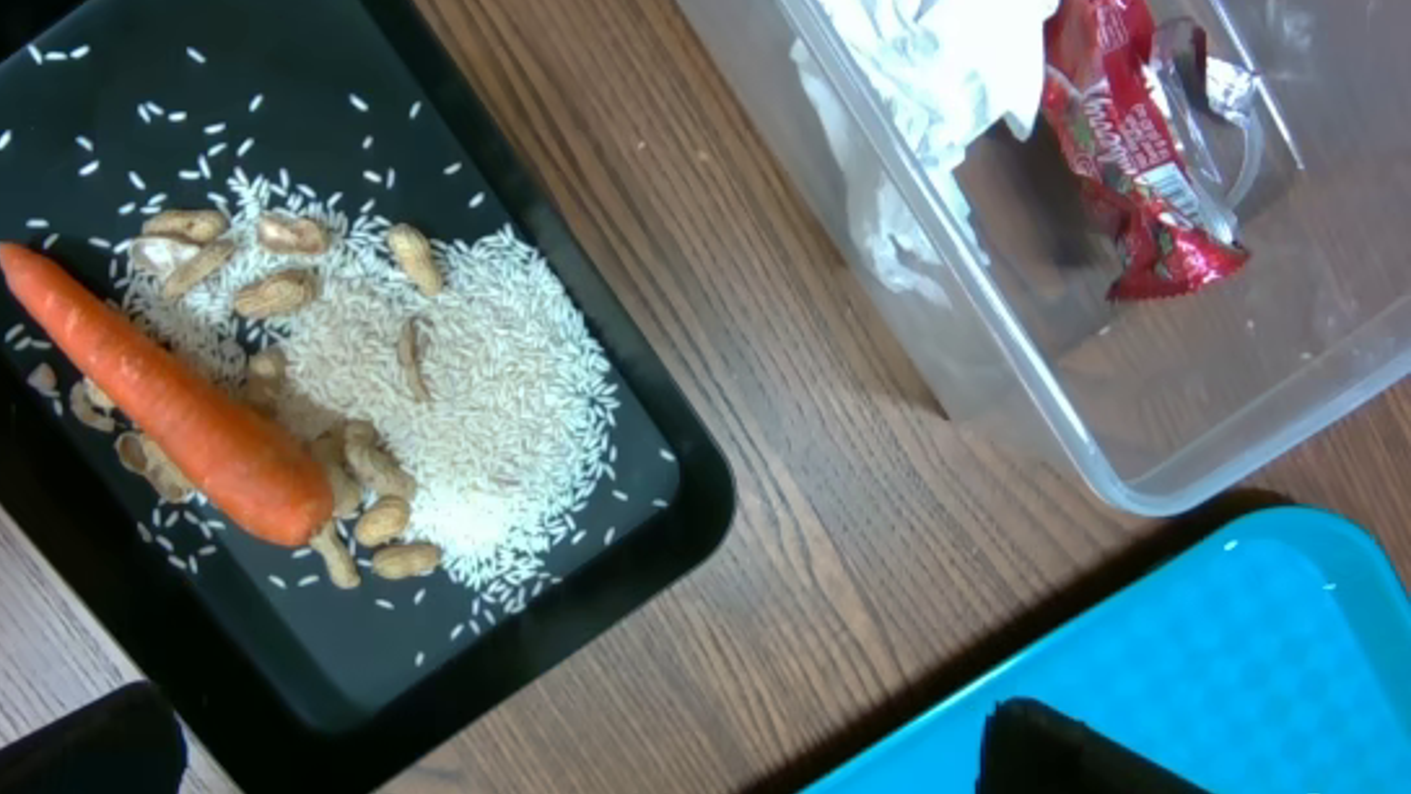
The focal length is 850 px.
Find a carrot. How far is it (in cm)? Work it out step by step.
Location: (250, 468)
Endpoints: (1, 248), (317, 529)
Size in the image = sqrt((317 - 1)**2 + (529 - 248)**2) = 423 px
Real size ~ 13.6 cm
Distance = focal length * real size / size in the image = 850 * 13.6 / 423 = 27.3 cm
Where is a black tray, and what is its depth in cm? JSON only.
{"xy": [312, 740], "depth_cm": 30.5}
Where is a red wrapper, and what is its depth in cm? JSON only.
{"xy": [1165, 221], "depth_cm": 24.3}
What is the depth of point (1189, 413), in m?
0.250
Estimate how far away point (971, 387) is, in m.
0.296
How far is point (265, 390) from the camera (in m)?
0.284
